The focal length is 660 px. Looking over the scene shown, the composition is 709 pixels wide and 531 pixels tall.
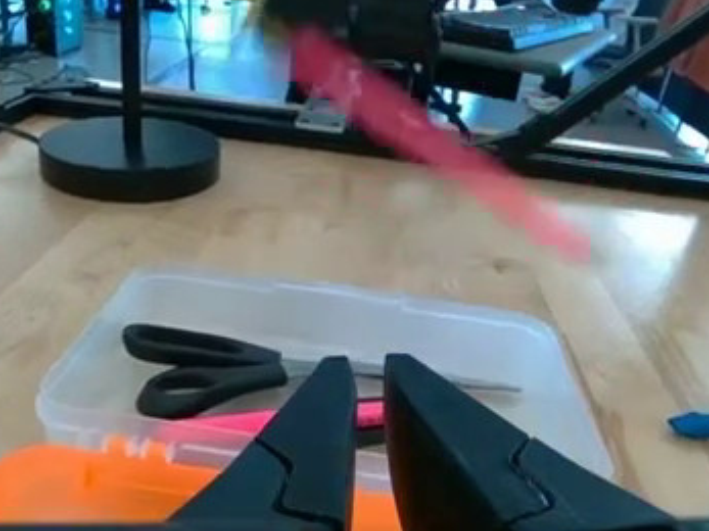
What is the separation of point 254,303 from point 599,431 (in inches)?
7.50

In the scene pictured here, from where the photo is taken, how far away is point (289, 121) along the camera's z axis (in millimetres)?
730

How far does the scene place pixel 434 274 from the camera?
47.3cm

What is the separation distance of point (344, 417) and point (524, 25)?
1.114 m

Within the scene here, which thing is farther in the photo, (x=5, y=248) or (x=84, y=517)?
(x=5, y=248)

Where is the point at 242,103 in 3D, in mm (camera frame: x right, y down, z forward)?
(-132, -189, 760)

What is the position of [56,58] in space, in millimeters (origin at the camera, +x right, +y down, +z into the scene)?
(-1992, -1384, 4244)

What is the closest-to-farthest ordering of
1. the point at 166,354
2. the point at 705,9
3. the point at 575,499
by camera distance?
the point at 575,499 < the point at 166,354 < the point at 705,9

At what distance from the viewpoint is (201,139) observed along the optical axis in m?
0.595

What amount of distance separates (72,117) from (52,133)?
14.6 centimetres

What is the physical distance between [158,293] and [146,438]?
148 millimetres

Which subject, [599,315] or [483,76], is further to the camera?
[483,76]

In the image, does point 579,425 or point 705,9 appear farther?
point 705,9

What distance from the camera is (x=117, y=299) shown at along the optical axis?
349 mm

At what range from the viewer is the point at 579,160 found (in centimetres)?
71.0

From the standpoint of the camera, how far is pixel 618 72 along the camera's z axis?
0.657 m

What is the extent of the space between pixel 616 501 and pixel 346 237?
1.467 feet

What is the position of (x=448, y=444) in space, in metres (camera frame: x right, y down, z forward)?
(0.010, 0.020, 0.076)

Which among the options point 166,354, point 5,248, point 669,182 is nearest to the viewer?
point 166,354

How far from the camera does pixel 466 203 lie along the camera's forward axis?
2.005 ft

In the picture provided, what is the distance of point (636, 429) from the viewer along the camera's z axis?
344 mm

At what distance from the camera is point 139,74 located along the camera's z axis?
0.540 m

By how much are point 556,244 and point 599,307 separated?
0.336 feet
